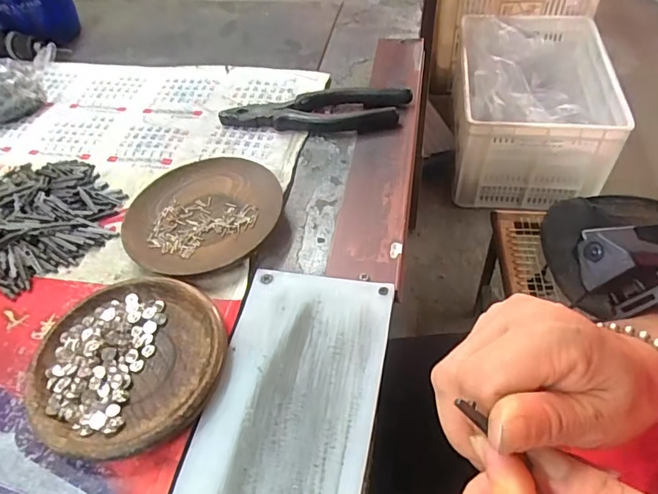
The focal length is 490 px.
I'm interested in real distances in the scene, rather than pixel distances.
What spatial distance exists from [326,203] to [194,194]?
4.17 inches

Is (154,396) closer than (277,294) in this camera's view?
Yes

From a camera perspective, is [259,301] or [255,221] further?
[255,221]

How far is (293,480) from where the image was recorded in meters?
0.245

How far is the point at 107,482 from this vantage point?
26.1 centimetres

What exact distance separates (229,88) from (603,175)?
96.5 cm

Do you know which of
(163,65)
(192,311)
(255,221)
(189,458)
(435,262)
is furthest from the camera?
(435,262)

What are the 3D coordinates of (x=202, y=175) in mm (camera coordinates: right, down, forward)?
(-102, -58, 401)

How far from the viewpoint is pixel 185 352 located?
0.298m

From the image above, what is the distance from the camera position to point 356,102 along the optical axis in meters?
0.453

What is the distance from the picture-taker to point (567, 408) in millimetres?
186

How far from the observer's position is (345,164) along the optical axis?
0.409 m

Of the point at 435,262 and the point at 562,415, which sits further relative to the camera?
the point at 435,262

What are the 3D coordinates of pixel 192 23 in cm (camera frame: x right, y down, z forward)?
(-16.7, -27.3, 60.4)

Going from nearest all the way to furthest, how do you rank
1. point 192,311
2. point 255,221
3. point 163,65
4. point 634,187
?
point 192,311
point 255,221
point 163,65
point 634,187

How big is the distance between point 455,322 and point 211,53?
74.2cm

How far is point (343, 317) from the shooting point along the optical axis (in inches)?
11.95

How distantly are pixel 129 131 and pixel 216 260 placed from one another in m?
0.205

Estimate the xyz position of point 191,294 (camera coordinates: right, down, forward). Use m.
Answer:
(-0.088, 0.031, 0.317)

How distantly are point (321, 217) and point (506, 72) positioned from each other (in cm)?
90.9

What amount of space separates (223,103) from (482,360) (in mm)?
379

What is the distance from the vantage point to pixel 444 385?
0.208 m

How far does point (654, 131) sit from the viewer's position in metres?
1.409
